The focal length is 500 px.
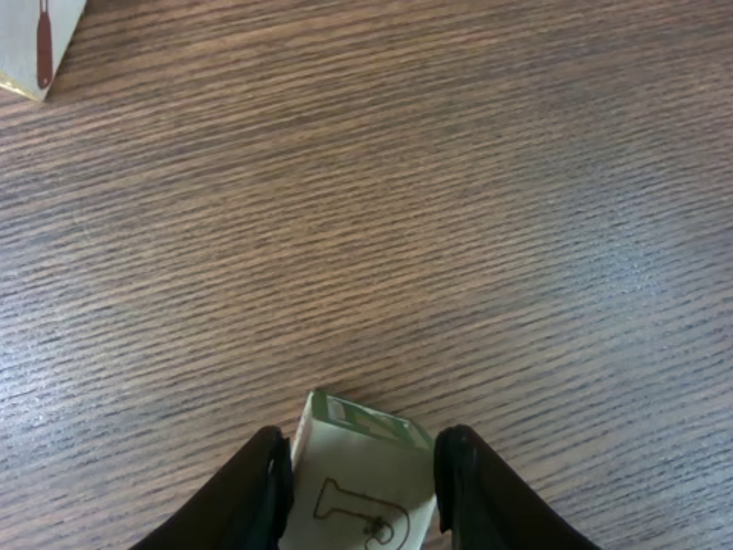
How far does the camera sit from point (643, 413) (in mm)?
136

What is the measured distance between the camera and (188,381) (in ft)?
0.402

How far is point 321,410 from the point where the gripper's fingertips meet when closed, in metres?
0.015

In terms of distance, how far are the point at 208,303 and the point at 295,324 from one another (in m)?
0.022

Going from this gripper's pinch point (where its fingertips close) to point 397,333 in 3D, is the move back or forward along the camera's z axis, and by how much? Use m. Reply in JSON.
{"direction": "forward", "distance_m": 0.034}

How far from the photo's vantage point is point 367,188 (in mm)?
129

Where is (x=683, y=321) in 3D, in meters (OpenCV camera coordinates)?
(0.089, 0.013, 0.138)

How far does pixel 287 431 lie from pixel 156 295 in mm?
47

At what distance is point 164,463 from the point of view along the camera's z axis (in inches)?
4.77

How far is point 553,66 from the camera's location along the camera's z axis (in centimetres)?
13.6

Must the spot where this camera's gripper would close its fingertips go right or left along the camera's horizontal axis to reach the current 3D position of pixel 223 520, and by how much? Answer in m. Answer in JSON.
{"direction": "left", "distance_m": 0.017}

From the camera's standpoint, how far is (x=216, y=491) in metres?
0.068

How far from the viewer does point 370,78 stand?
0.427ft

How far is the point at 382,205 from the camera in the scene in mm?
130

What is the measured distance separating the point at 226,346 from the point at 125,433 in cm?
3.2

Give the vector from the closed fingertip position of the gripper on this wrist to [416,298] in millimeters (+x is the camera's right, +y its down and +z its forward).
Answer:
(13, -28, 34)

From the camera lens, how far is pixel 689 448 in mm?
137

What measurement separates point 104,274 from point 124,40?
5.9cm

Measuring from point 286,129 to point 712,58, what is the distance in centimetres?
12.5

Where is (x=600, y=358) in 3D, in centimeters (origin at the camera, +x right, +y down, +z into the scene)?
(6.4, 2.3, 13.5)

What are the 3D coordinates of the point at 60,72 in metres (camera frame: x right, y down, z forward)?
(-0.075, -0.050, 0.121)
